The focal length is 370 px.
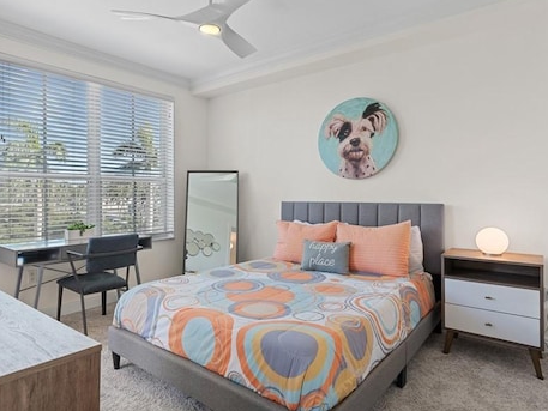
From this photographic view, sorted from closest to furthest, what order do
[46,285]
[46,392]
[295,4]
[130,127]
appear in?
[46,392]
[295,4]
[46,285]
[130,127]

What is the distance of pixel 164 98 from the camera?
449 cm

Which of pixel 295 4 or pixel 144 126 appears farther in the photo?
pixel 144 126

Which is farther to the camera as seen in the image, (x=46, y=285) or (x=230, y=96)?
(x=230, y=96)

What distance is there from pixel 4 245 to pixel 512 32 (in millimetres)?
4576

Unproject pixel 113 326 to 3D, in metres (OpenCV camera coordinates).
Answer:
(-1.10, 0.83, 2.50)

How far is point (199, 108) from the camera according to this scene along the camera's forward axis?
16.3 ft

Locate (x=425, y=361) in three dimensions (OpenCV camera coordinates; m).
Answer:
(1.08, 1.12, 2.82)

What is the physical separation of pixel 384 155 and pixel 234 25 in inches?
71.9

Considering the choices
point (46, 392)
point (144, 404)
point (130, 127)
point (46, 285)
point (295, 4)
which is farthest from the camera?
point (130, 127)

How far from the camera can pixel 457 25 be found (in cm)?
301

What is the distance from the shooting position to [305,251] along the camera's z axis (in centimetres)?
326

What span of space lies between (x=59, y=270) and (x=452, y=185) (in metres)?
3.72

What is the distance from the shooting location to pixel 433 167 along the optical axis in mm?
3426

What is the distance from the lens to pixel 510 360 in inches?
113

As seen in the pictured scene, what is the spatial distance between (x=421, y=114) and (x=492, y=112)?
546 millimetres

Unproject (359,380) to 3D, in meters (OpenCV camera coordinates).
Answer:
(0.40, 0.83, 1.84)

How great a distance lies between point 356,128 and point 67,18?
280 cm

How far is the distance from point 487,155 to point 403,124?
29.3 inches

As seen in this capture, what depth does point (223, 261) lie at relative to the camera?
4502 mm

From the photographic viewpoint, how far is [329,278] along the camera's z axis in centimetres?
290

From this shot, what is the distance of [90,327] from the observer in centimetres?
330

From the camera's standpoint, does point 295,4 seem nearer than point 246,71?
Yes
